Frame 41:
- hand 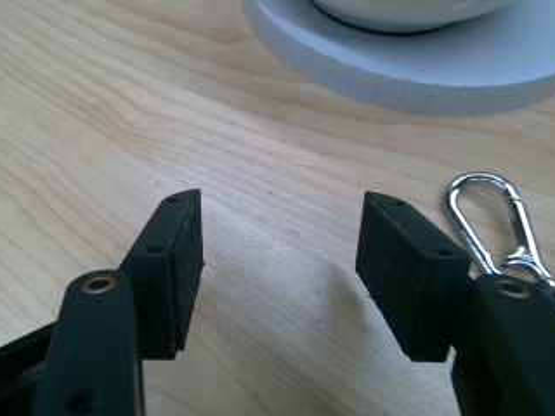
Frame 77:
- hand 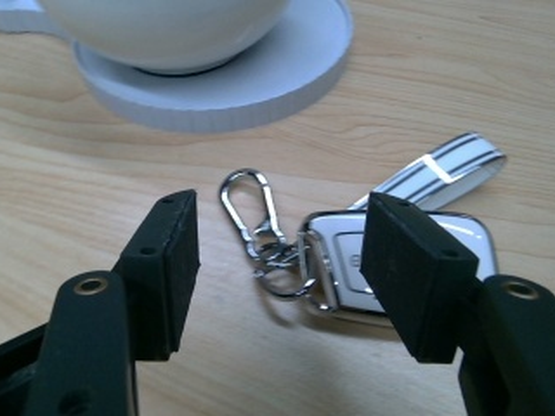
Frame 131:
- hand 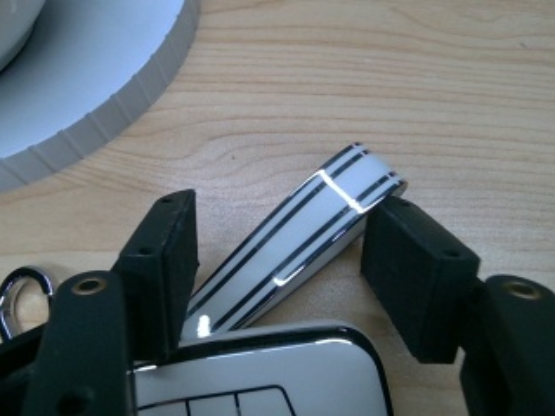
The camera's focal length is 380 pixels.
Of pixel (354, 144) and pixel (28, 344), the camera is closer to pixel (28, 344).
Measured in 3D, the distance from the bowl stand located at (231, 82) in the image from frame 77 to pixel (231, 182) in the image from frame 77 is 2.3 in.
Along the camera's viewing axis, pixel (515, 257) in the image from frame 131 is 4.4 in out.
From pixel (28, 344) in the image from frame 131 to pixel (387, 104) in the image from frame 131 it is 4.9 in.
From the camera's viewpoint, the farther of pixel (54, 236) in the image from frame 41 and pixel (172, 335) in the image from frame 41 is pixel (54, 236) in the image from frame 41.
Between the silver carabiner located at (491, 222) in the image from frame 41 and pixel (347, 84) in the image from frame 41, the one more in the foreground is the silver carabiner located at (491, 222) in the image from frame 41.
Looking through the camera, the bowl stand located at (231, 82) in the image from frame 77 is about 7.6 in away.
